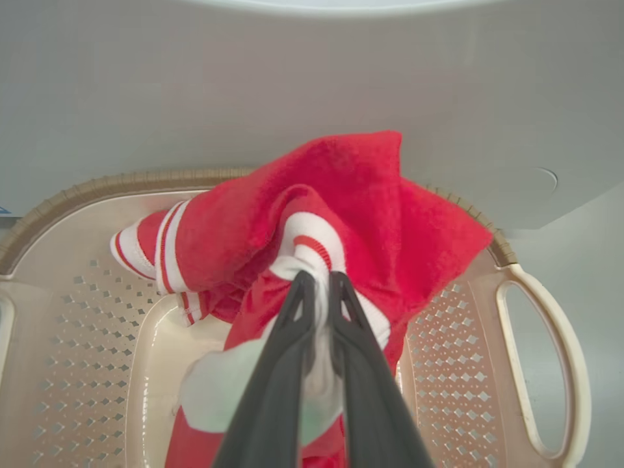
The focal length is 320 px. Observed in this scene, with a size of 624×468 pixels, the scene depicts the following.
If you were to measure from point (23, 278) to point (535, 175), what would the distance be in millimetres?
334

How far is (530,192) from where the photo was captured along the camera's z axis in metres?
0.240

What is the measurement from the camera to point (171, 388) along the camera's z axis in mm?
241

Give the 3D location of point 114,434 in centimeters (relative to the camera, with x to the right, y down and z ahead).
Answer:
(-14.2, 14.4, 22.2)

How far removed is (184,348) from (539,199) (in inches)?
12.35

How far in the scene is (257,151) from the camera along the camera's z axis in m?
0.206

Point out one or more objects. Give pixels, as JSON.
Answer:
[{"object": "washing machine", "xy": [328, 78]}]

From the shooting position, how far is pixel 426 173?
22.4 cm

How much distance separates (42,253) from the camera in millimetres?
191

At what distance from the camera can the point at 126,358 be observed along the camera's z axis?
23.9cm

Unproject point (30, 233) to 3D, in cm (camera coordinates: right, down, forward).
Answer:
(-16.1, -0.1, 18.4)

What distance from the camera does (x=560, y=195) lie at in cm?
24.3

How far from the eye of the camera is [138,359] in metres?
0.246
